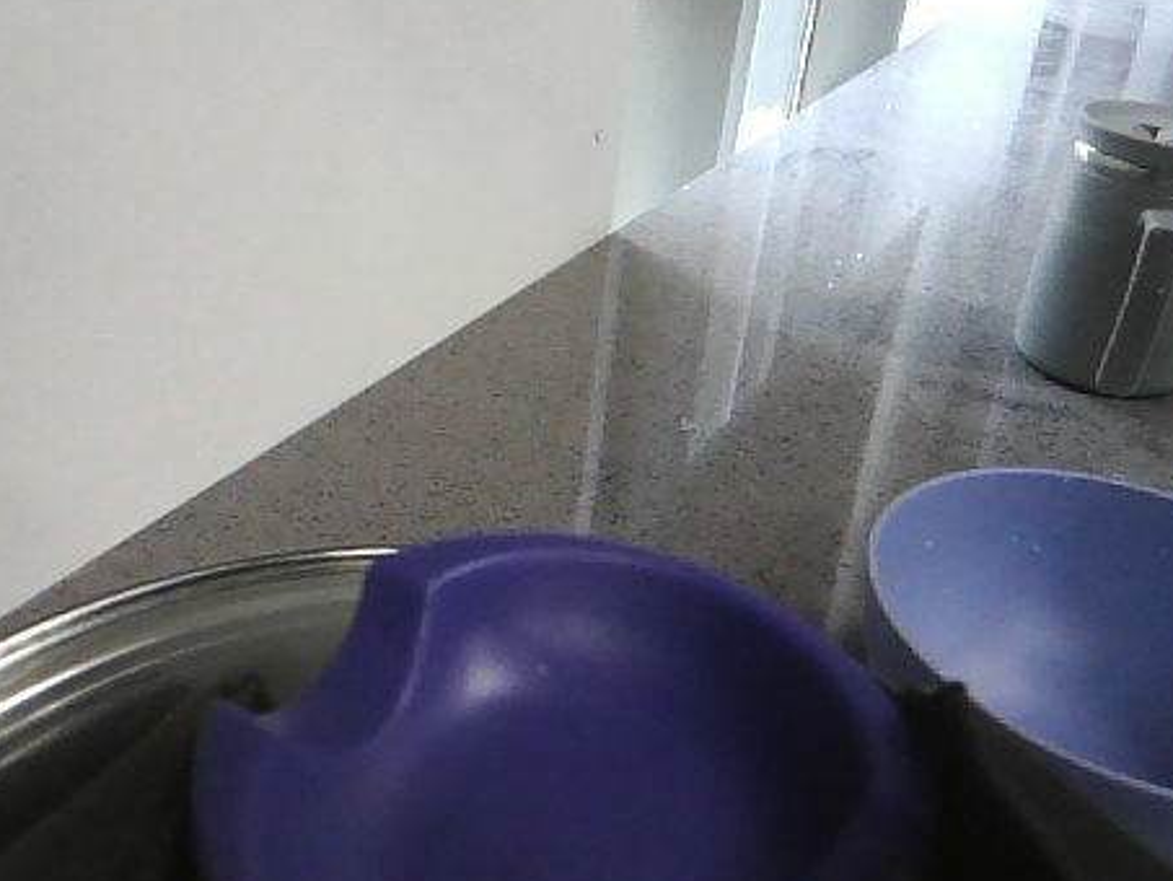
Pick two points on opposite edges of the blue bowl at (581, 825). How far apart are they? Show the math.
Physical size ≈ 5.3 cm
Edge pixels: (198, 809), (923, 809)
Apparent size = 923 - 198 = 725 px
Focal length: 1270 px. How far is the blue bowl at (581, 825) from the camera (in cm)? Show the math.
Depth = focal length · physical size / apparent size = 1270 · 5.3 / 725 = 9.3 cm
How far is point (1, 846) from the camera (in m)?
0.237
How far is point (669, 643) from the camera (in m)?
0.114
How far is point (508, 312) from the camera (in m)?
0.623
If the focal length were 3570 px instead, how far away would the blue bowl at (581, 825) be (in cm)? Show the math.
Depth = focal length · physical size / apparent size = 3570 · 5.3 / 725 = 26.1 cm
